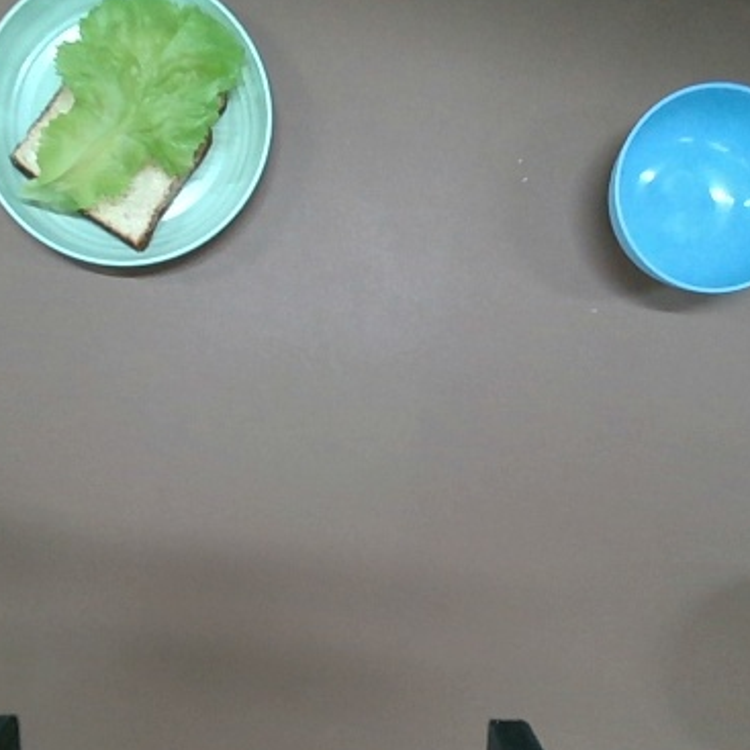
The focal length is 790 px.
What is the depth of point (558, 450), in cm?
57.0
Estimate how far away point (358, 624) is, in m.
0.572
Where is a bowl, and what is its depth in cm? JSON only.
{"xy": [716, 172], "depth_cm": 55.8}
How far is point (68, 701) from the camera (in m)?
0.571
